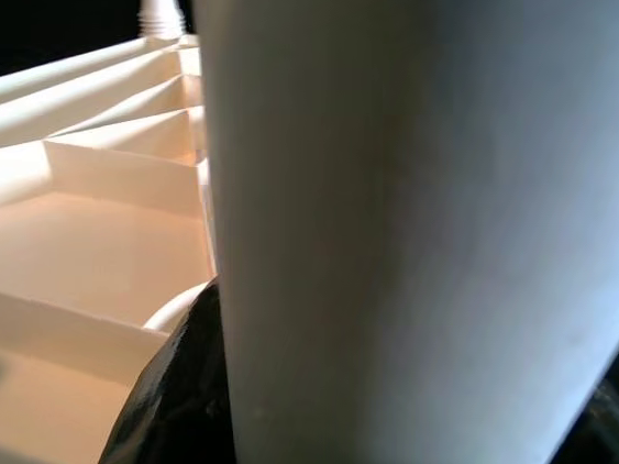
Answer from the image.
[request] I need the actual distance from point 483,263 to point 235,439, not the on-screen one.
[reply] around 4.0 centimeters
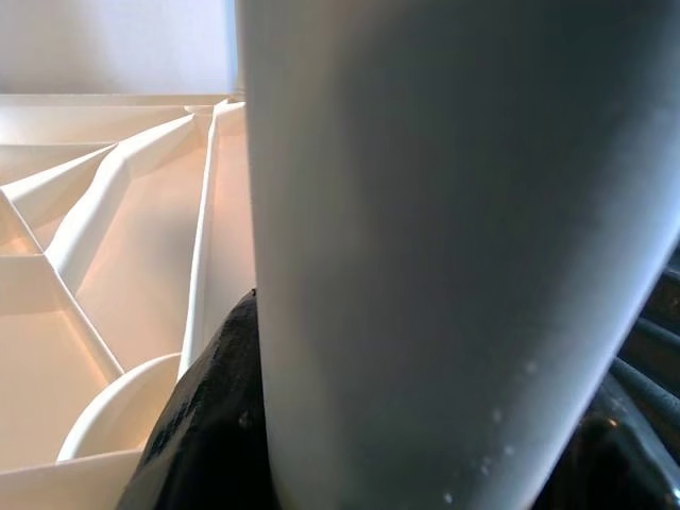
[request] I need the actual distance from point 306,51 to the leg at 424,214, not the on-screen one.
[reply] around 2.3 centimeters
